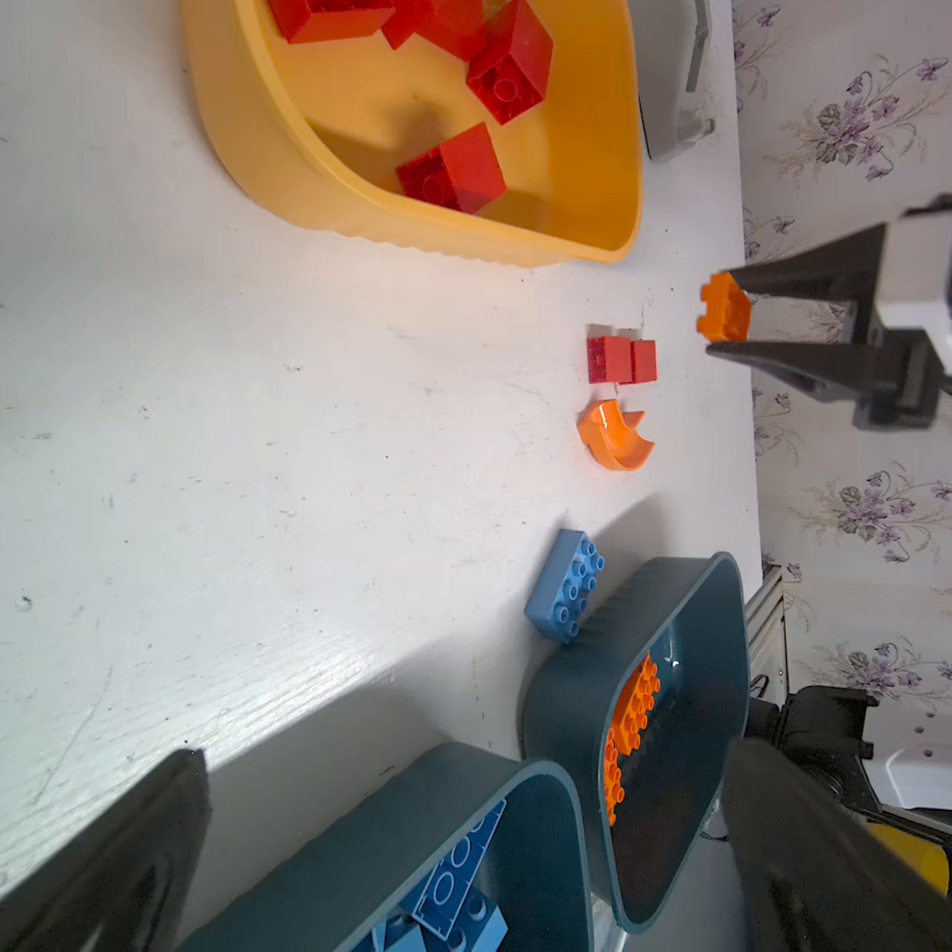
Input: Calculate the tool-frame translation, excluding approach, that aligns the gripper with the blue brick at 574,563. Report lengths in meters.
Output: 0.070 to the right and 0.120 down
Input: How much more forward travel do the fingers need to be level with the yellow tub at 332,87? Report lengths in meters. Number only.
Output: 0.221
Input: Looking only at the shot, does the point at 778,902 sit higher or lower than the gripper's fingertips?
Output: Lower
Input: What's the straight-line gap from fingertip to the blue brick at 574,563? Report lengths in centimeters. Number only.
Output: 26.5
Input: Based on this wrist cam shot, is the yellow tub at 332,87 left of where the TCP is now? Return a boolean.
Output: True
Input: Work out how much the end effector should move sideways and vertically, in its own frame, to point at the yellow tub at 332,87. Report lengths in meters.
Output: 0.059 to the left and 0.124 up
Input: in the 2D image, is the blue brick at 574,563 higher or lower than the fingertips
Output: Higher
